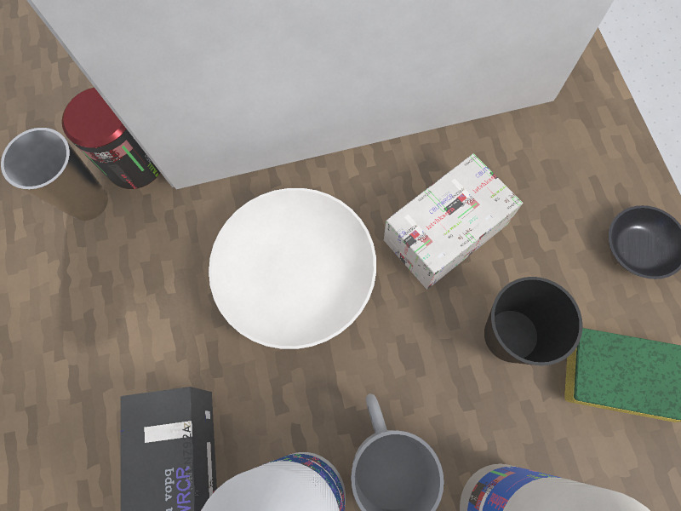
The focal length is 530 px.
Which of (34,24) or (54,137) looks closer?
(54,137)

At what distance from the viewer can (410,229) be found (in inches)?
21.95

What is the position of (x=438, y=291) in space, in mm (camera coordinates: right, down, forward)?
(111, 41, 603)

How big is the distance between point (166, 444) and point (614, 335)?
454mm

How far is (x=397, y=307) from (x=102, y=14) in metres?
0.39

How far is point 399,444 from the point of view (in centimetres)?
55.0

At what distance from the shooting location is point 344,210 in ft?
1.95

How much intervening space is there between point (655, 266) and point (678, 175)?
0.97 m

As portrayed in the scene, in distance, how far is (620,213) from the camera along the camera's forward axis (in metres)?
0.60

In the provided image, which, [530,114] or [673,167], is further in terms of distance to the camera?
[673,167]

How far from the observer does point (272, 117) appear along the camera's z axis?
1.842 ft

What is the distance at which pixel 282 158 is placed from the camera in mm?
646

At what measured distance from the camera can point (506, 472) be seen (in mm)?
470

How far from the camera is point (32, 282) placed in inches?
24.50

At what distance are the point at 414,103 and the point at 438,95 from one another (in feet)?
0.09

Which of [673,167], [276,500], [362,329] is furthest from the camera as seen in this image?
[673,167]

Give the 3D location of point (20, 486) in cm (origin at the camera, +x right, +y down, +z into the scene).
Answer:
(-33.2, 24.0, 55.4)

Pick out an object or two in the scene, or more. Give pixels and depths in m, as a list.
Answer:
- cup (533, 323): 0.584 m
- bowl (646, 242): 0.608 m
- mug (395, 469): 0.543 m
- can (106, 141): 0.553 m
